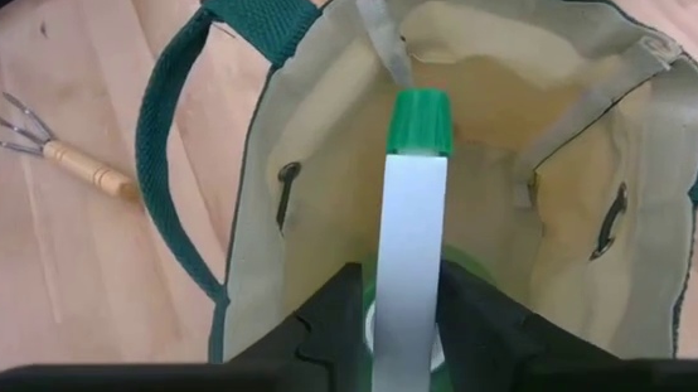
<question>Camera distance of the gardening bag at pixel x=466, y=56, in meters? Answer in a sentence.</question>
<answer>From where the picture was taken, the gardening bag at pixel x=466, y=56 is about 0.152 m away.</answer>
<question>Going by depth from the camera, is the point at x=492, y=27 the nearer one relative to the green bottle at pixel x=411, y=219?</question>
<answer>No</answer>
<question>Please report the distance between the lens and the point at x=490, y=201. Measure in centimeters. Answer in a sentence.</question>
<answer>The estimated depth of the point at x=490, y=201 from the camera is 25.1 cm.</answer>
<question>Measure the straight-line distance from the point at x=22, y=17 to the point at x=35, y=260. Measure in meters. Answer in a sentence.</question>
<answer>The point at x=35, y=260 lies at a distance from the point at x=22, y=17 of about 0.243 m.</answer>
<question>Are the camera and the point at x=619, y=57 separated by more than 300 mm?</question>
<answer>No</answer>
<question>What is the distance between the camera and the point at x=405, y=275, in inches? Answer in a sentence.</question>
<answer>Relative to the camera, the point at x=405, y=275 sits at a depth of 3.7 in.</answer>
